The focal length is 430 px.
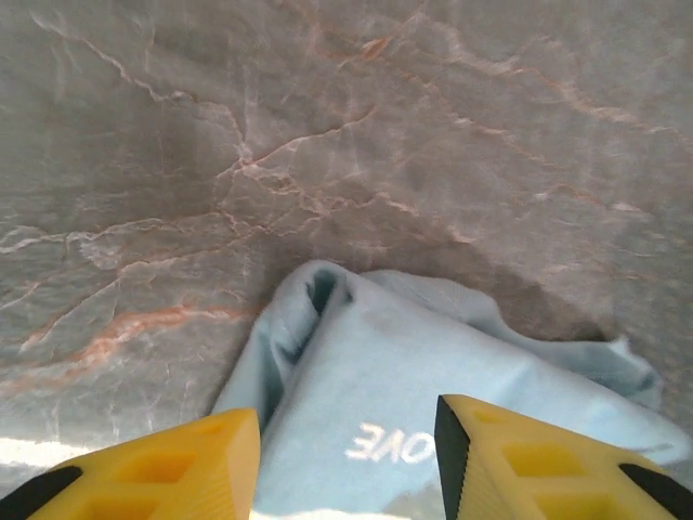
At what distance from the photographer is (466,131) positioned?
0.500 ft

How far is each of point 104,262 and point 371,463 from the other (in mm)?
101

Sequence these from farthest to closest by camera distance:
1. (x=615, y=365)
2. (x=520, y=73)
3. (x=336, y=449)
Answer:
(x=615, y=365)
(x=520, y=73)
(x=336, y=449)

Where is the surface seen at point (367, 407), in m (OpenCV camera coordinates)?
(0.008, 0.045, 0.130)

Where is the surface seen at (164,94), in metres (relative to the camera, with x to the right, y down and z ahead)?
(-0.046, -0.044, 0.111)

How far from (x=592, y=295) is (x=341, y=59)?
0.550ft

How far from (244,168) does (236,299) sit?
41 mm

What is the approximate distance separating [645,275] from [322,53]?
20.5cm

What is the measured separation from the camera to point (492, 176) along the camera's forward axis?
0.163m

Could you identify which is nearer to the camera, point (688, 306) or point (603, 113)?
point (603, 113)

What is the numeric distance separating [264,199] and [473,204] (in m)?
0.081

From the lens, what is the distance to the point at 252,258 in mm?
133

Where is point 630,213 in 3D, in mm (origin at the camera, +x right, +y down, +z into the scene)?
(140, -23, 204)

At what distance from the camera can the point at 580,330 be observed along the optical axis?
0.698 ft

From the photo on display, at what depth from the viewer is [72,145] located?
0.106 metres

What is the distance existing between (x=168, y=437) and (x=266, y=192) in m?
0.076

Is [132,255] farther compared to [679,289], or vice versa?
[679,289]

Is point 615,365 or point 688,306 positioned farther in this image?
point 688,306

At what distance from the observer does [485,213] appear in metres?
0.166

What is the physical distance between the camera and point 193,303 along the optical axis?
12.9cm

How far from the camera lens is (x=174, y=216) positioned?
12.0 cm

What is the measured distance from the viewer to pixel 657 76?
0.186 m

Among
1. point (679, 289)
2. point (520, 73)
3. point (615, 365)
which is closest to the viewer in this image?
point (520, 73)
